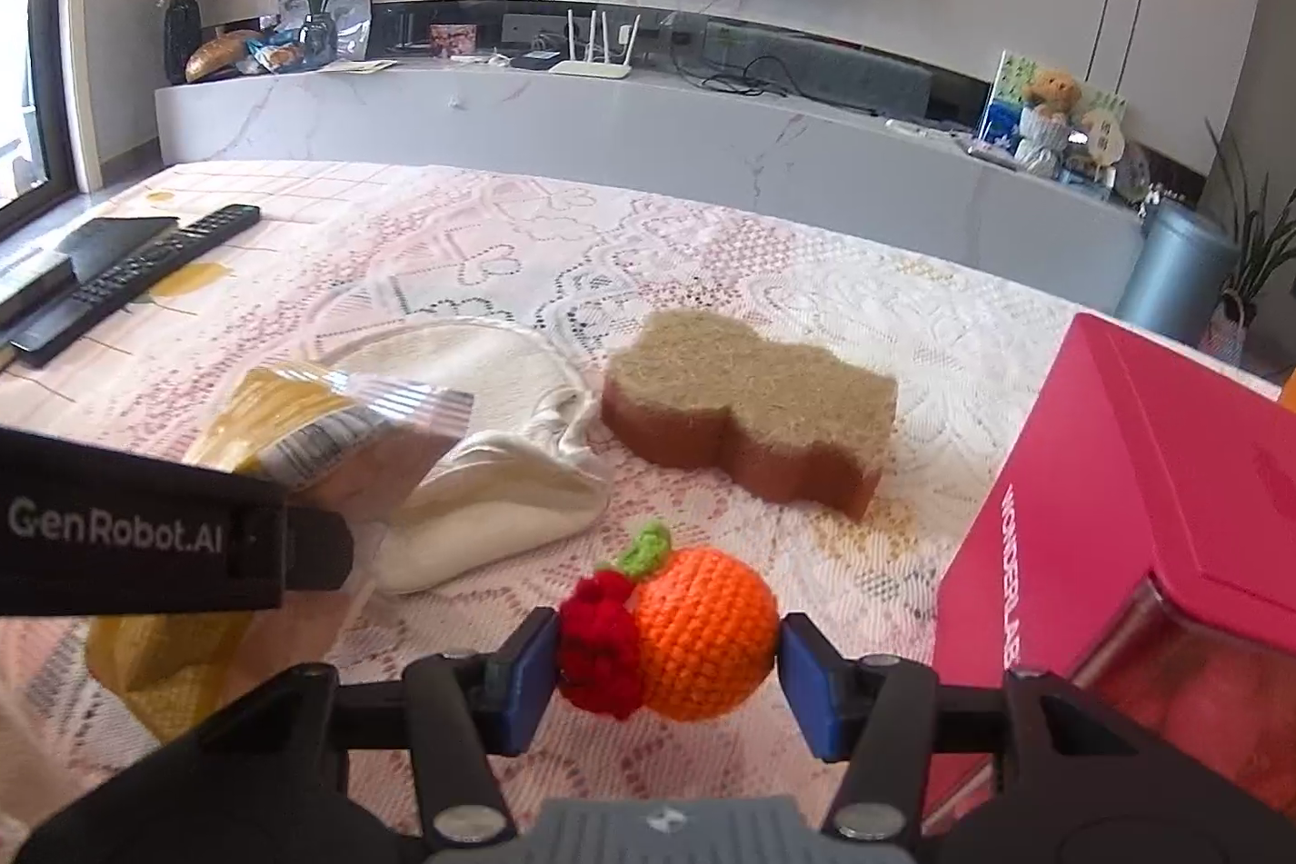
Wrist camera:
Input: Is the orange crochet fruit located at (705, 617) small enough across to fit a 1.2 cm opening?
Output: No
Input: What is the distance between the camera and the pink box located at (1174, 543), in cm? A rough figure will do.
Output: 10 cm, roughly.
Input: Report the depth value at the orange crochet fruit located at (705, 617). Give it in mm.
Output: 120 mm.
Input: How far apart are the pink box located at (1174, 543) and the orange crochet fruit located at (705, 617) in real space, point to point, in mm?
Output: It comes to 87 mm.
